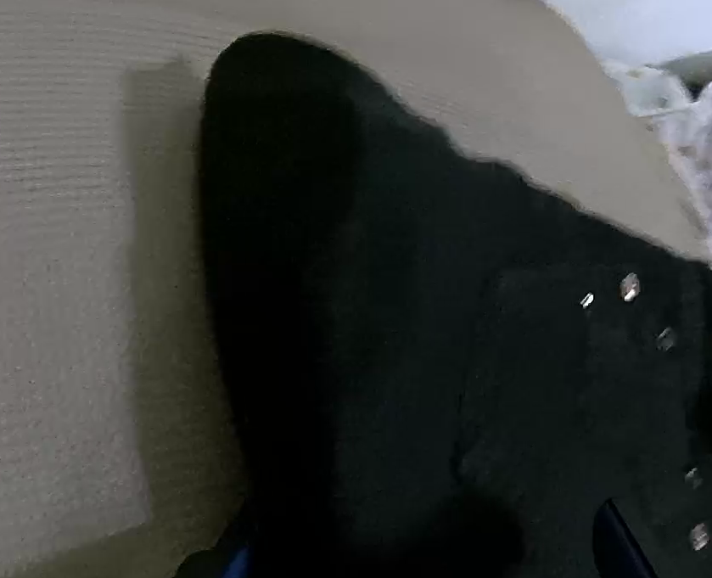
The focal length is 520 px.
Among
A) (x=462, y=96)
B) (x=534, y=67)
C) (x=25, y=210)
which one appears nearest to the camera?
(x=25, y=210)

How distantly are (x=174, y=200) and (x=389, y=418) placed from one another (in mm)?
85

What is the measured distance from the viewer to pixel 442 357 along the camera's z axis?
12.2cm

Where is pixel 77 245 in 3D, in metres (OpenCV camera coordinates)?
(-0.070, -0.013, 0.117)

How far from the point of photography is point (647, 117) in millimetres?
774

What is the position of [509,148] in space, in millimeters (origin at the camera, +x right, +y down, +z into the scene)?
(85, -82, 281)

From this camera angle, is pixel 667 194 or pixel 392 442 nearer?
pixel 392 442

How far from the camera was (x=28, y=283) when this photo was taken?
0.10 metres

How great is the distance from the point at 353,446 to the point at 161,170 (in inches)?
3.72

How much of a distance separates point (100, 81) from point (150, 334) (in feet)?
0.27

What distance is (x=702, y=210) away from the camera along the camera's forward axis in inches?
31.86

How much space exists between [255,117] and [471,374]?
87 mm

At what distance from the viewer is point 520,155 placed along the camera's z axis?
287 mm

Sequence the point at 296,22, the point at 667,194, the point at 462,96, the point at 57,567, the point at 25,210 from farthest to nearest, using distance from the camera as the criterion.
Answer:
the point at 667,194
the point at 462,96
the point at 296,22
the point at 25,210
the point at 57,567

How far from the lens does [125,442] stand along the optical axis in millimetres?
105

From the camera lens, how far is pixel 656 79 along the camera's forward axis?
78.9 cm

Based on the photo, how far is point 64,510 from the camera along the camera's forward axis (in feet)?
0.29

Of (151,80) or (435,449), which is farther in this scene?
(151,80)

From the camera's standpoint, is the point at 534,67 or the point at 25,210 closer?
the point at 25,210

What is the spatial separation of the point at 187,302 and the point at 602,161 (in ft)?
1.27

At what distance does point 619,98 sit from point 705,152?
436 mm

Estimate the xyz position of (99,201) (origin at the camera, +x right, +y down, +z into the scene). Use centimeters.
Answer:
(-6.8, -2.5, 12.5)

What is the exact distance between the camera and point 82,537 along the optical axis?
0.09 metres
